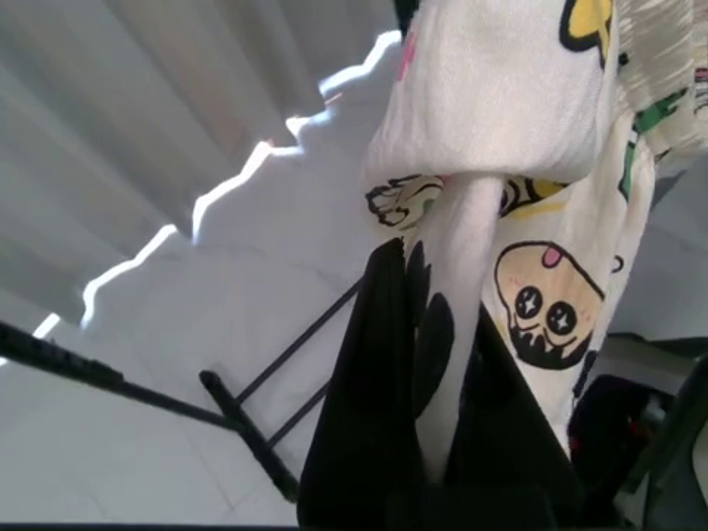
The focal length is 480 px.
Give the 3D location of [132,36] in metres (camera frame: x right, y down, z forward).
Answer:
(-0.529, -0.548, 1.158)

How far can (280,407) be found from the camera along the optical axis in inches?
45.90

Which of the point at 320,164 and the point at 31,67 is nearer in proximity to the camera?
the point at 31,67

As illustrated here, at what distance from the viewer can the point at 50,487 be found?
1208 mm

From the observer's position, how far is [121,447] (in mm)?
1215

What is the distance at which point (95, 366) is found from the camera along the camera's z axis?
73.0 cm

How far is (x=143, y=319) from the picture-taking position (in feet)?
4.55

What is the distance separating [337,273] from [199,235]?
1.571 ft

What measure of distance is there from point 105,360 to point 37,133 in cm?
61.3

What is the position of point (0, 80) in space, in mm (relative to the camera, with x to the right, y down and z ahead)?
(-751, -394, 1038)

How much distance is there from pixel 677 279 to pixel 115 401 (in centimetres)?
142.2

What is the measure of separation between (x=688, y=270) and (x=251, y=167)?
4.106 ft

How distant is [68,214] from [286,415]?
824mm

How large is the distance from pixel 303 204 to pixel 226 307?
14.86 inches

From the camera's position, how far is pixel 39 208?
127.3cm

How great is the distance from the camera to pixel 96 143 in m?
1.26

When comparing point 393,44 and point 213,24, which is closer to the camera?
point 213,24

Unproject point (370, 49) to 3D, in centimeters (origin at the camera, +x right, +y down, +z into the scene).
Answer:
(6.2, -75.9, 168.3)

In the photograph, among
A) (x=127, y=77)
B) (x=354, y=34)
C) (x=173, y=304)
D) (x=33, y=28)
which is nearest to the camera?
(x=33, y=28)

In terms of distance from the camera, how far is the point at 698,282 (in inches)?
41.61

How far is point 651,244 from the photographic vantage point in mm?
1119

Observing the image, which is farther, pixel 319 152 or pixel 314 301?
pixel 319 152

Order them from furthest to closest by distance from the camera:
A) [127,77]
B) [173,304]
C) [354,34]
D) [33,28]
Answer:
1. [354,34]
2. [173,304]
3. [127,77]
4. [33,28]
